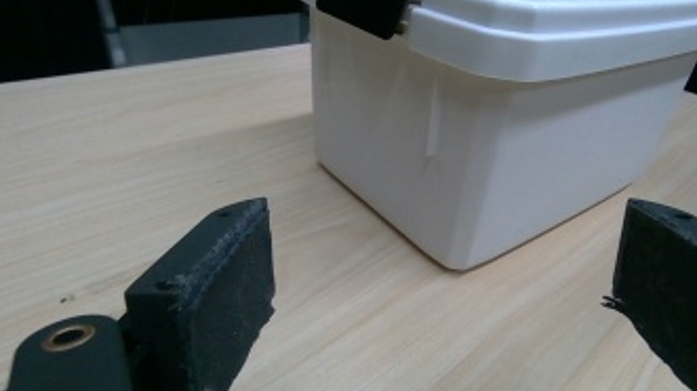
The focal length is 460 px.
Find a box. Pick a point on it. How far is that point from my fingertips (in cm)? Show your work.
Where the fingertips would meet: pixel (443, 223), depth ≈ 11.4 cm
Box: pixel (506, 131), depth ≈ 21.1 cm
Ahead = object depth − fingertip depth = 21.1 − 11.4 = 9.7 cm
Right of the fingertips ≈ 3.7 cm
Down from the fingertips ≈ -3.6 cm
Distance = √(ahead² + right² + down²) = √(9.7² + 3.7² + (-3.6)²) = 11.0 cm
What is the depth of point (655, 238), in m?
0.086
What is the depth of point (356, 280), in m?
0.250
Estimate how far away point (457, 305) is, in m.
0.242
